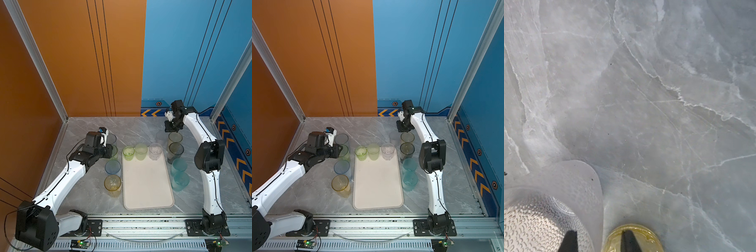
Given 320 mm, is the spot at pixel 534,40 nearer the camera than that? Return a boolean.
True
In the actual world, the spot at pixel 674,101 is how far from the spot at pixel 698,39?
From the spot at pixel 674,101 to the spot at pixel 698,39 it is 54 mm.
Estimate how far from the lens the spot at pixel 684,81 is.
In camera coordinates, the spot at pixel 684,81 has a depth of 196 mm.
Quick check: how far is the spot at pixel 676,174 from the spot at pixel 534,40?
A string stretched from the spot at pixel 676,174 to the spot at pixel 534,40 would measure 179 mm.
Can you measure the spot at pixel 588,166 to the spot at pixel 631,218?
The distance from the spot at pixel 588,166 to the spot at pixel 631,218 is 62 mm.
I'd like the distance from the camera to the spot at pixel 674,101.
The camera is separated from the spot at pixel 674,101 by 197 mm.
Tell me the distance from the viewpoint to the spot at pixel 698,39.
The picture puts the spot at pixel 698,39 at a depth of 192 mm.
